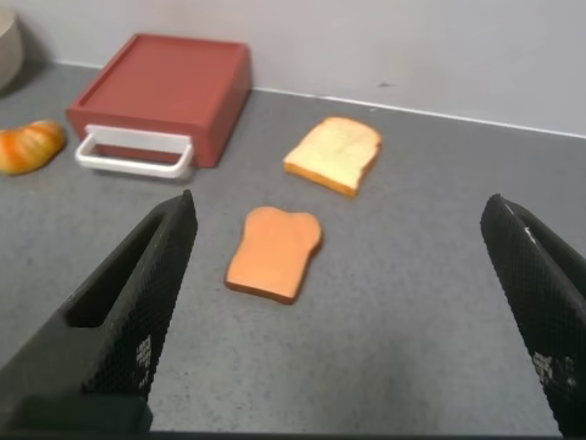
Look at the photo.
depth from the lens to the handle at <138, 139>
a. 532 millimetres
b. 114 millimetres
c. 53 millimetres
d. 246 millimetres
a. 532 millimetres
